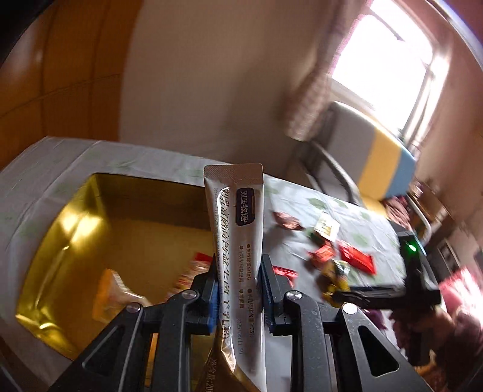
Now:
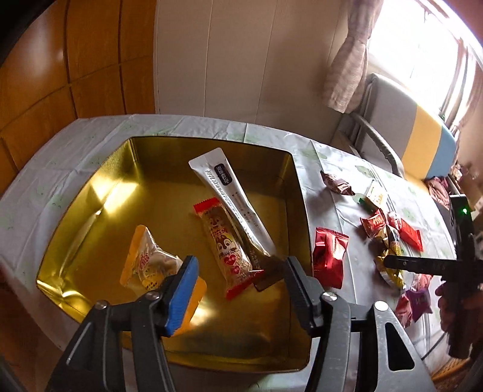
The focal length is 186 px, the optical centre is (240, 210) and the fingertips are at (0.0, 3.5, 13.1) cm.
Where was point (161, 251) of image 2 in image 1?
[127, 293]
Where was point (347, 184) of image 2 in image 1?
[296, 222]
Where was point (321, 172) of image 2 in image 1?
[271, 211]
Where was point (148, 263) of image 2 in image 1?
[117, 302]
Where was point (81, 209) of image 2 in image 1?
[51, 243]
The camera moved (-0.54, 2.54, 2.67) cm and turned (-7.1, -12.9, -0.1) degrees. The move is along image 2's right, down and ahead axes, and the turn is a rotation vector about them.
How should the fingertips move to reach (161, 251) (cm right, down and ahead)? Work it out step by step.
Match in image 1: (127, 293)
Lens distortion: too large to triangulate
Depth ≈ 15.3 cm
Right of the camera ≈ -7.1 cm
Down from the camera ≈ 3.7 cm
From the fingertips = (right, down, depth) - fingertips = (-7.1, 3.7, 15.3) - (0.0, 3.5, 13.1) = (-7.1, 0.2, 2.2) cm
Between the fingers? no
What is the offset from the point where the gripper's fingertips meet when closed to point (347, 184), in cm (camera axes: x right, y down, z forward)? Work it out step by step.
Match in image 1: (296, 222)
Lens distortion: too large to triangulate
Depth ≈ 28.3 cm
Right of the camera ≈ 18.7 cm
Down from the camera ≈ -4.5 cm
From the fingertips = (right, down, depth) - fingertips = (18.7, -4.5, 28.3) - (0.0, 3.5, 13.1) = (18.7, -8.0, 15.2) cm
Between the fingers? no
